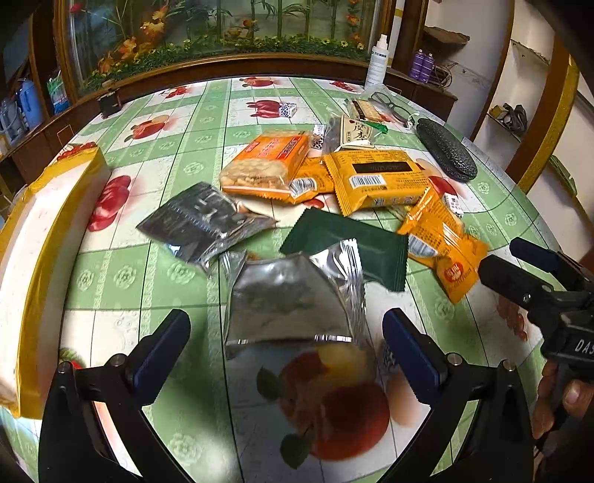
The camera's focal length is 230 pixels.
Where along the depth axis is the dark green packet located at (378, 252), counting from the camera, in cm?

I'd say 16.3 centimeters.

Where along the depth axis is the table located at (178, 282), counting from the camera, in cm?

I'd say 15.0 centimeters.

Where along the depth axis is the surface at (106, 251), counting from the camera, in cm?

I'd say 16.0 centimeters.

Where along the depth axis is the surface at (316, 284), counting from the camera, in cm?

I'd say 13.1 centimeters.

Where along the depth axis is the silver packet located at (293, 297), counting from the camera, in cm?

I'd say 12.7 centimeters.

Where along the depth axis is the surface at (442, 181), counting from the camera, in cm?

I'd say 25.3 centimeters.

